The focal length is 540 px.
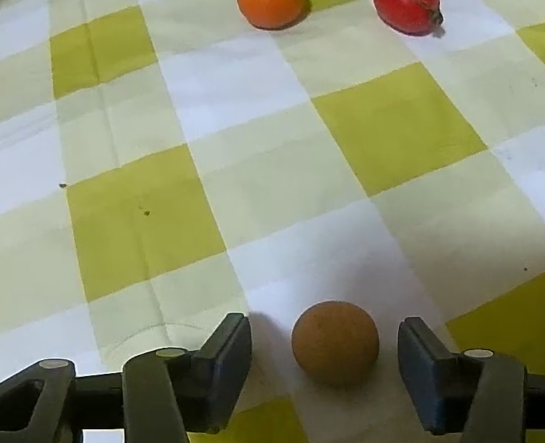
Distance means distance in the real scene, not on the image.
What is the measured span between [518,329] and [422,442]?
0.168 ft

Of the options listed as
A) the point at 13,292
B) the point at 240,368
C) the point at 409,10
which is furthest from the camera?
the point at 409,10

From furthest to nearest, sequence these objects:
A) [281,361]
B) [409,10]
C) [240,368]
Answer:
[409,10] → [281,361] → [240,368]

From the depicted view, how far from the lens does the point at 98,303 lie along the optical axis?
188mm

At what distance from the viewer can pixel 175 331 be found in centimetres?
18.0

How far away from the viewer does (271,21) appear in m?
0.25

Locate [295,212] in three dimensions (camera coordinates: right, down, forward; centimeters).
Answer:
(0.9, -0.3, 20.1)

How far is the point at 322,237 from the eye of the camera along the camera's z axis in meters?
0.19

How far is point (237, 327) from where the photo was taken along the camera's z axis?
144 millimetres

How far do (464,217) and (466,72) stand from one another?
0.08 meters

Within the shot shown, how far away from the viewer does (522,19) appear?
245 mm

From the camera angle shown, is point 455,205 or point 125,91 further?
point 125,91

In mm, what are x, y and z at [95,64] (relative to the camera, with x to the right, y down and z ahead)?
(-92, -79, 258)

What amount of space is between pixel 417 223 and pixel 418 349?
0.08 metres

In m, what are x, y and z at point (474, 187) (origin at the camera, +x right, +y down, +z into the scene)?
(0.078, -0.013, 0.198)

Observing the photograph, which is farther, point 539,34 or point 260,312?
point 539,34

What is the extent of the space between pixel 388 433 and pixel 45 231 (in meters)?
0.15

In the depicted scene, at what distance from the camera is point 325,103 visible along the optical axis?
0.750 feet

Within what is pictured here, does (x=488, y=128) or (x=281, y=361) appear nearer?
(x=281, y=361)

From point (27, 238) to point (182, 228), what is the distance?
0.220 feet

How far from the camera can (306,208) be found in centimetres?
20.2

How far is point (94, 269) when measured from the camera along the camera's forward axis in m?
0.20

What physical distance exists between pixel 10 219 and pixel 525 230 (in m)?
0.21
